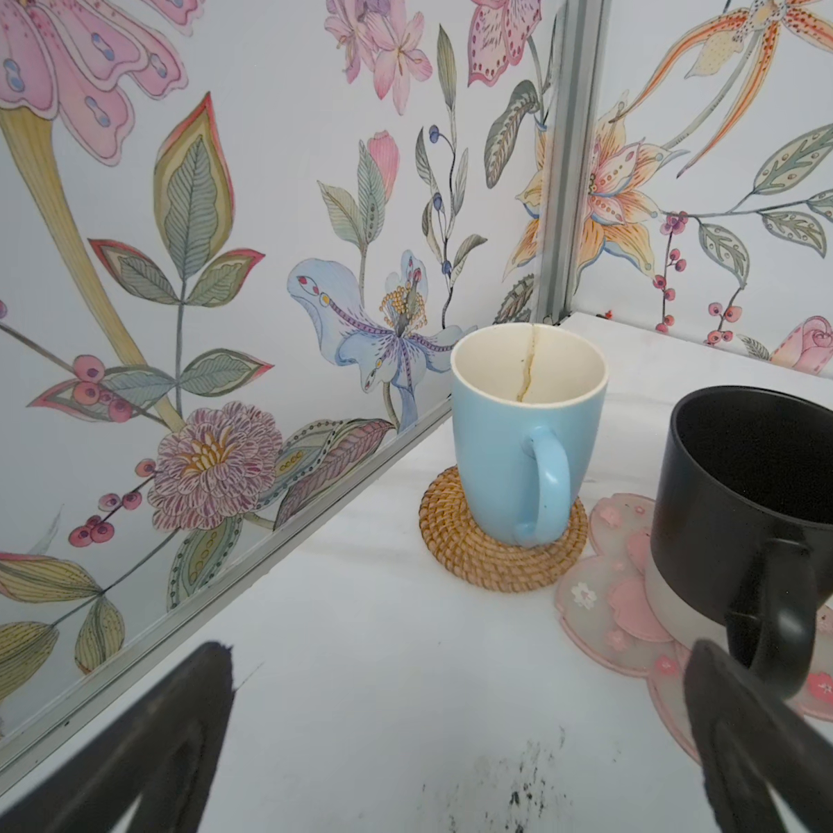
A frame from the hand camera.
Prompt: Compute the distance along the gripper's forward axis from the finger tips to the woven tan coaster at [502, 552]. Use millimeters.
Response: About 151mm, forward only.

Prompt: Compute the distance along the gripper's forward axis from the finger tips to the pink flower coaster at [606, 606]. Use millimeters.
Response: About 119mm, forward only.

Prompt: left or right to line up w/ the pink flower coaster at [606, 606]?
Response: Right, I think.

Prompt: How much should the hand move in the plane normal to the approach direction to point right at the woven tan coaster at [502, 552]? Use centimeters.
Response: Go 2.9cm right and 11.0cm down.

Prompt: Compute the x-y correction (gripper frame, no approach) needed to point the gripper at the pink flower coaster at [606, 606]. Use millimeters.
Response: Move the gripper 82mm right and 117mm down.

